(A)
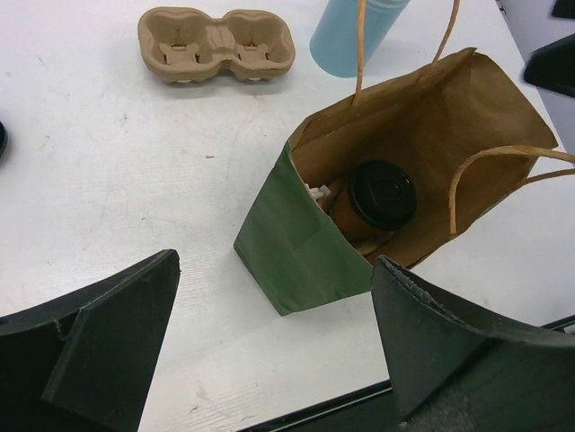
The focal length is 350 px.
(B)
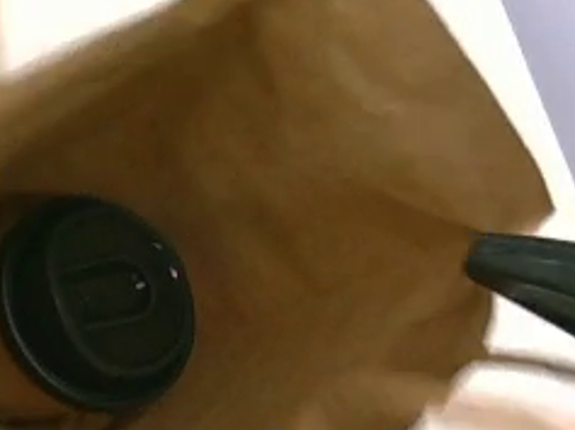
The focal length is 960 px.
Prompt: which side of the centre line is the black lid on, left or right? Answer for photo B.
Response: left

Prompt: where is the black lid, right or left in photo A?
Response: right

